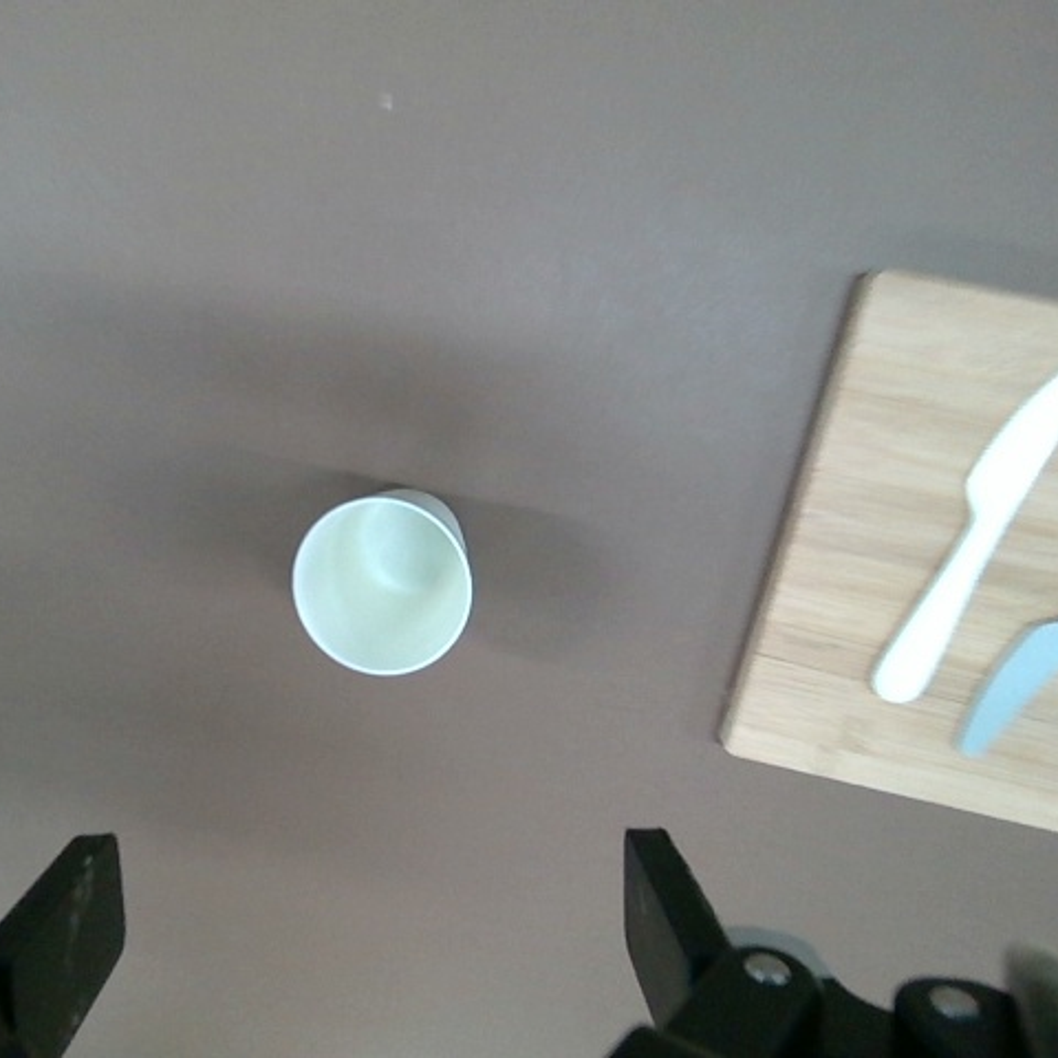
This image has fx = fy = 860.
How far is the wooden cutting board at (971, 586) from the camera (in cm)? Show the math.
Physical size: about 23.7 cm
Endpoints: (922, 799), (1039, 301)
Size in pixels = sqrt((1039 - 922)^2 + (799 - 301)^2) = 512 px
Depth = focal length * physical size / size in pixels = 860 * 23.7 / 512 = 39.8 cm
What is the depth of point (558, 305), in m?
0.40
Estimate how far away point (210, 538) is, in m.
0.44
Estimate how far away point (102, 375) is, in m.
0.43
